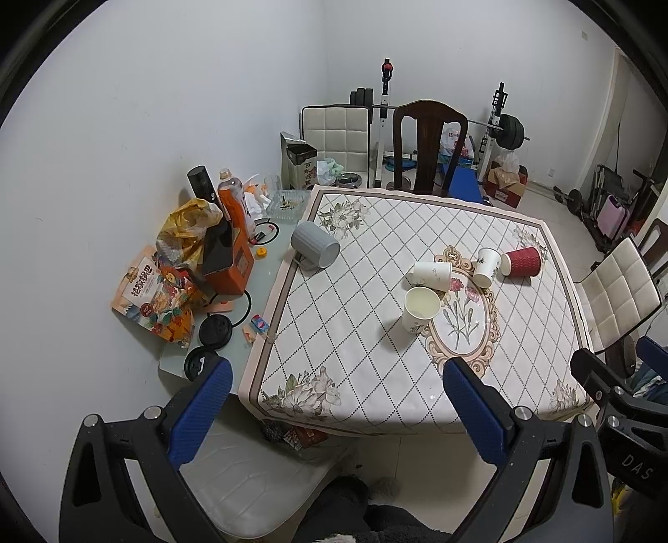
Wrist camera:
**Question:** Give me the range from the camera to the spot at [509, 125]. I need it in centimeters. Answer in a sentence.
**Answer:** Measured from the camera, the spot at [509, 125] is 145.2 cm away.

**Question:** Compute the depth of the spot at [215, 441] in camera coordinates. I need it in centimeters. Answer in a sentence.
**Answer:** In this image, the depth of the spot at [215, 441] is roughly 50.1 cm.

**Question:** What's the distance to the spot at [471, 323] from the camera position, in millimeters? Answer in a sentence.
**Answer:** The spot at [471, 323] is at a depth of 531 mm.

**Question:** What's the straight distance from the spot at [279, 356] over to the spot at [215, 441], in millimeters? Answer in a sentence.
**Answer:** Taking depth into account, the spot at [279, 356] and the spot at [215, 441] are 309 mm apart.

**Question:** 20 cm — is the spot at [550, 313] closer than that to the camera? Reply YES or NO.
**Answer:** NO.

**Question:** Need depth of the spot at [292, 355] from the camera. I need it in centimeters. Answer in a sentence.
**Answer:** The estimated depth of the spot at [292, 355] from the camera is 51.3 cm.

